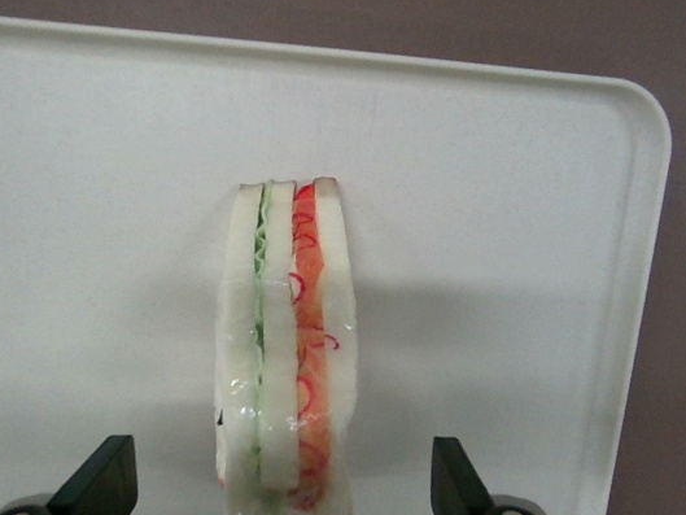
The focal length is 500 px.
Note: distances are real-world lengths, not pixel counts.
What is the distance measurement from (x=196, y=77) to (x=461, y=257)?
15.2 cm

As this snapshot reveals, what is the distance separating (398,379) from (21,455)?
0.633ft

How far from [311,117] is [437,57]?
65 millimetres

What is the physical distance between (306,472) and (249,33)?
187mm

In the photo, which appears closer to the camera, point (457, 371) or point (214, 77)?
point (214, 77)

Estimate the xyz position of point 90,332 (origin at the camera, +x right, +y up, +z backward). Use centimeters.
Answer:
(-12.2, -3.6, -23.6)

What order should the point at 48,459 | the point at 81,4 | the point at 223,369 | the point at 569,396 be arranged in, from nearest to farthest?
the point at 223,369, the point at 81,4, the point at 48,459, the point at 569,396

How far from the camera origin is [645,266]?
10.27 inches

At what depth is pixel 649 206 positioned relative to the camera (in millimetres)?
261

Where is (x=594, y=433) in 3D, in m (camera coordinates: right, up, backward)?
(0.138, -0.097, -0.274)

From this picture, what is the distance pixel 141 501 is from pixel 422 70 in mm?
255

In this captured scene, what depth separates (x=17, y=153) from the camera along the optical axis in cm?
22.2

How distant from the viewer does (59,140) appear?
0.22m

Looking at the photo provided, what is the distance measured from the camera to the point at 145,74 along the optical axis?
22.6 centimetres

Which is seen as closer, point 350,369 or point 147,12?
point 350,369

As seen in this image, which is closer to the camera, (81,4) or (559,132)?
(81,4)

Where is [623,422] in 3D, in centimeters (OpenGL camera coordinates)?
(15.5, -9.2, -27.9)

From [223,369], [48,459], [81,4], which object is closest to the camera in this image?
[223,369]

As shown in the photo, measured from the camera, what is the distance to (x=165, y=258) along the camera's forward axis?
23.6cm

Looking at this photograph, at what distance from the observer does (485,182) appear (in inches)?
9.90

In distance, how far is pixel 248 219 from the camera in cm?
20.6

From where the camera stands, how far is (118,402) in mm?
241

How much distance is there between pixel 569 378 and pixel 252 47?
230 millimetres
